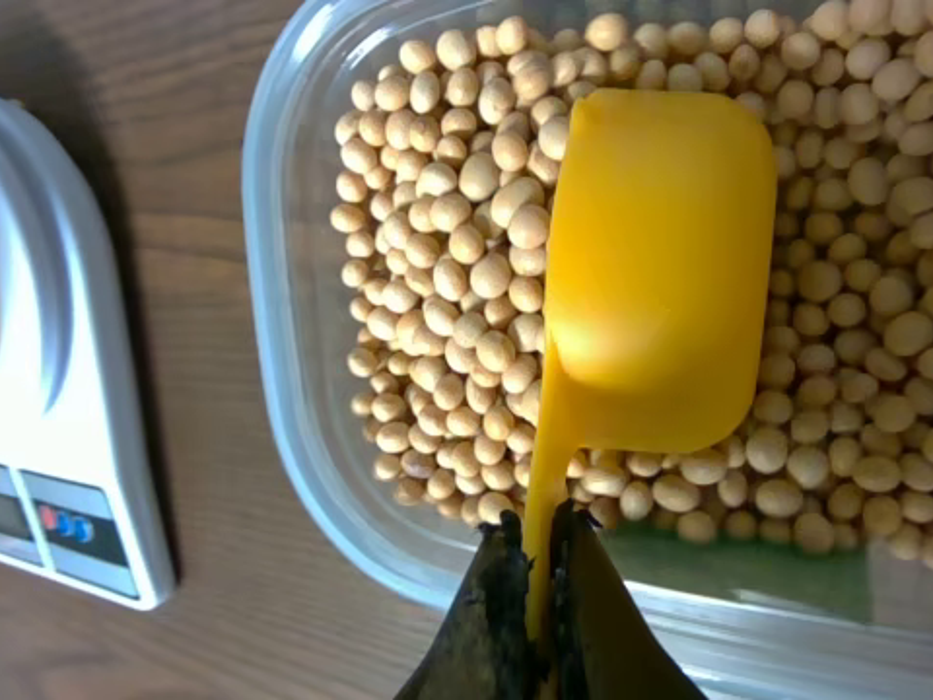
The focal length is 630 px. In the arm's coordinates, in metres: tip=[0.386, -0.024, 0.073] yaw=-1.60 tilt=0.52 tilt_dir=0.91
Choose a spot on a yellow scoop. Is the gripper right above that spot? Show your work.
Yellow scoop: at (663, 207)
Going straight down, the gripper lands at: (582, 510)
Offset right in the image ≈ 0.017 m
Offset up in the image ≈ 0.056 m
Image right, in the arm's axes = (cos(yaw), sin(yaw)) = (cos(-1.60), sin(-1.60)) = (-0.029, -1.000)
Image up, in the arm's axes = (-sin(yaw), cos(yaw)) = (1.000, -0.029)
Move = offset right × image right + offset up × image up = 0.017 × (-0.029, -1.000) + 0.056 × (1.000, -0.029) = (0.056, -0.019) m
Target = tip + move = (0.386, -0.024) + (0.056, -0.019) = (0.442, -0.043) m
Distance to move = √(0.056² + (-0.019)²) = 0.059 m
Lined up (within 0.02 m)? 0.059 ≥ 0.02, so no
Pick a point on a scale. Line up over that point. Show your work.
Scale: at (37, 440)
Going straight down, the gripper lands at: (582, 510)
Offset right in the image ≈ -0.260 m
Offset up in the image ≈ -0.030 m (measured in the arm's xy plane; from this camera angle, the point appears above the landing spot)
Image right, in the arm's axes = (cos(yaw), sin(yaw)) = (cos(-1.60), sin(-1.60)) = (-0.029, -1.000)
Image up, in the arm's axes = (-sin(yaw), cos(yaw)) = (1.000, -0.029)
Move = offset right × image right + offset up × image up = -0.260 × (-0.029, -1.000) + (-0.030) × (1.000, -0.029) = (-0.022, 0.261) m
Target = tip + move = (0.386, -0.024) + (-0.022, 0.261) = (0.364, 0.237) m
Distance to move = √((-0.022)² + 0.261²) = 0.262 m
Already lined up (within 0.02 m)? 0.262 ≥ 0.02, so no
